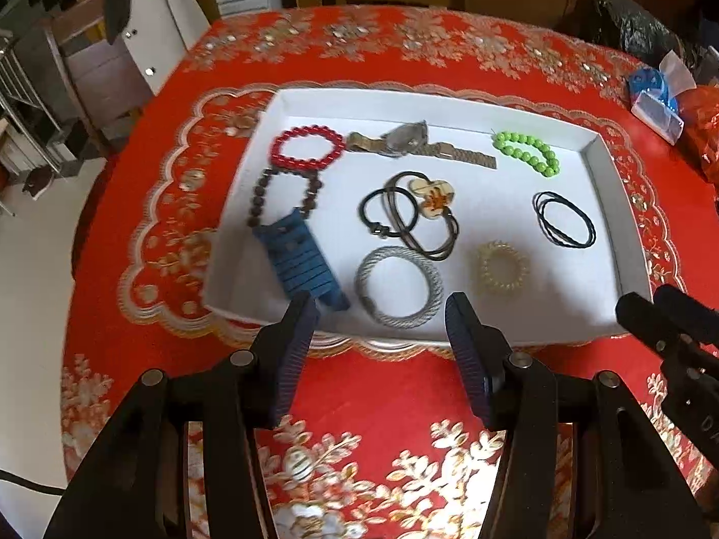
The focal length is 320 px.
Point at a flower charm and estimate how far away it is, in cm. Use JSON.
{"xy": [424, 210], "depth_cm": 23.9}
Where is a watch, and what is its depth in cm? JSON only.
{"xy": [409, 139], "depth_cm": 25.9}
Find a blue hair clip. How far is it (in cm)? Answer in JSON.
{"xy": [301, 259], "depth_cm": 17.2}
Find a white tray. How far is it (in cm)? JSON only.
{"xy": [616, 218], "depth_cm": 23.9}
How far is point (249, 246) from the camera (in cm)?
22.5
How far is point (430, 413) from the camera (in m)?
0.176
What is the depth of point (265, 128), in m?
0.250
